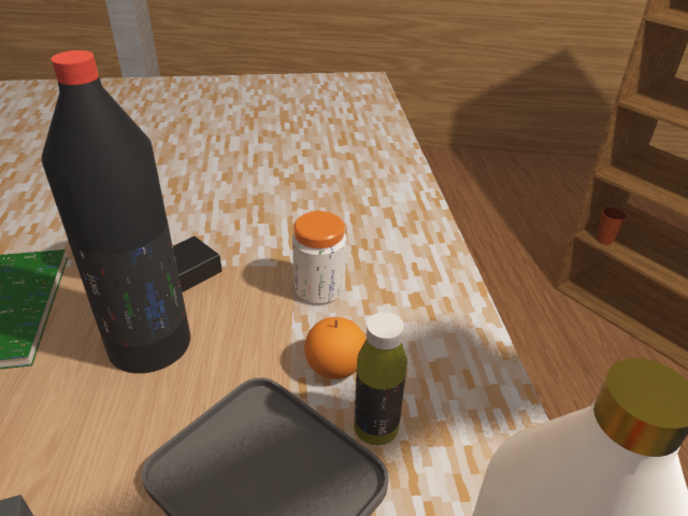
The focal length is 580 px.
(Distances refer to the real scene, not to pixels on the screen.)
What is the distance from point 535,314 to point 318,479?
153.7 centimetres

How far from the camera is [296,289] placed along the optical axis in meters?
0.687

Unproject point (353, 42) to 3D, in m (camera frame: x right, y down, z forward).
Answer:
(0.040, -0.954, 2.559)

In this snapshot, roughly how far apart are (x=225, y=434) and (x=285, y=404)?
0.209 ft

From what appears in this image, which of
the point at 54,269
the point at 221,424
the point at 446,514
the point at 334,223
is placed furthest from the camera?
the point at 54,269

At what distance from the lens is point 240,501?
0.486m

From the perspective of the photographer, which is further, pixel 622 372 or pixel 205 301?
pixel 205 301

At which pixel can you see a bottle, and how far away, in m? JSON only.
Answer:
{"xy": [380, 380], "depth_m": 0.479}

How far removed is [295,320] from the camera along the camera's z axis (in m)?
0.662

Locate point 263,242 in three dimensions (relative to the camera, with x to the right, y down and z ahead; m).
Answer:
(-0.108, -0.021, 0.779)

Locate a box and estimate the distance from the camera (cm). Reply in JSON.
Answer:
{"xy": [196, 262], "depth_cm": 69.6}

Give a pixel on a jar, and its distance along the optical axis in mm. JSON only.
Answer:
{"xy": [319, 256], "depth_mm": 635}

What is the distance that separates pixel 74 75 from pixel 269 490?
36.8 cm

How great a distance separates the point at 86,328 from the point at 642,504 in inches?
23.29

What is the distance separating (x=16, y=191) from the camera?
867 mm

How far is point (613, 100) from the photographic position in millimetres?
2590

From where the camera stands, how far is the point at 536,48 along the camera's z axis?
249.0 centimetres

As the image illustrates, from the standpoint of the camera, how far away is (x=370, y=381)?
484mm

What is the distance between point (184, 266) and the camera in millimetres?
691

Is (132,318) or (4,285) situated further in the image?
(4,285)
